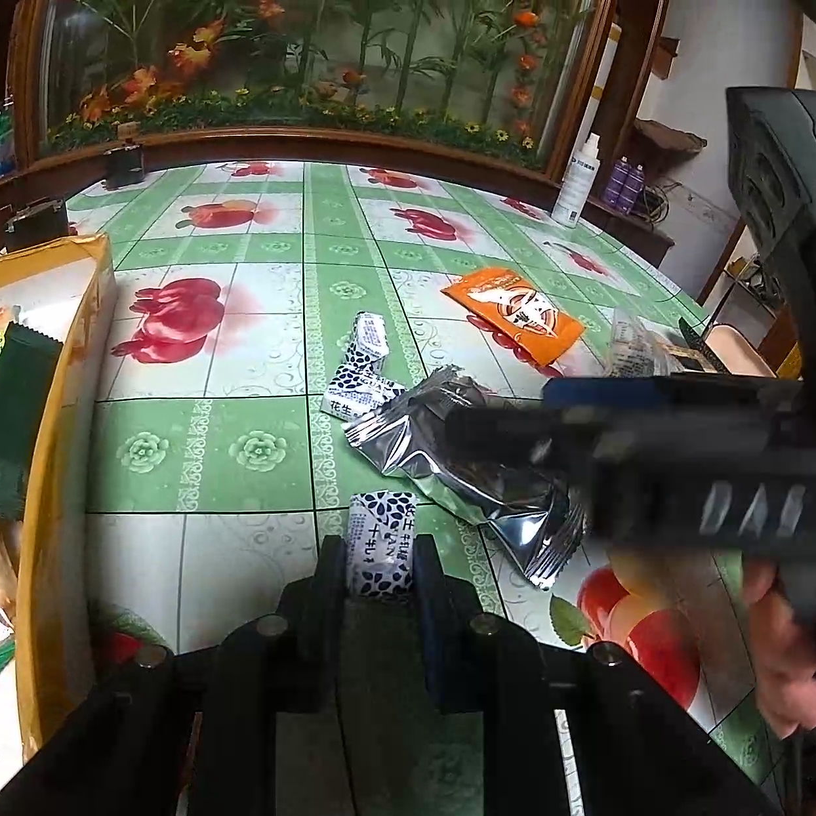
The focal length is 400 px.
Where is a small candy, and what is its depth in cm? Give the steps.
Location: (380, 550)
Endpoints: (377, 598), (382, 489)
Size in pixels = √((382 - 377)² + (598 - 489)²) = 109 px
Actual size ≈ 3.4 cm
Distance = focal length · actual size / size in pixels = 400 · 3.4 / 109 = 12.5 cm
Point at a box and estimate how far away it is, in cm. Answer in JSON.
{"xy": [54, 420], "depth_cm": 9.0}
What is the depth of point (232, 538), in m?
0.129
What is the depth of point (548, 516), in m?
0.137
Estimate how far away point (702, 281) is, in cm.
112.9
